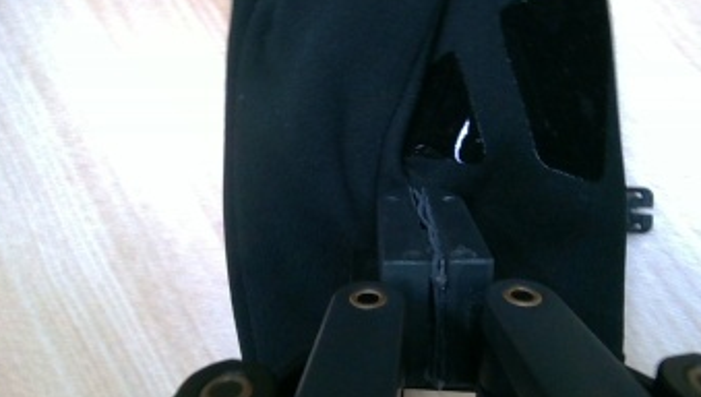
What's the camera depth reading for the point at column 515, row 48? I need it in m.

0.094 m

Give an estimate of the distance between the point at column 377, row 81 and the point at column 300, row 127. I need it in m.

0.020 m

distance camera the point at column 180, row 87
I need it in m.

0.133 m

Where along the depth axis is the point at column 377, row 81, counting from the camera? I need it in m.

0.101 m

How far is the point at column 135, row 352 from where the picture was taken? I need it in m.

0.128 m

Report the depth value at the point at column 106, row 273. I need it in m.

0.131 m

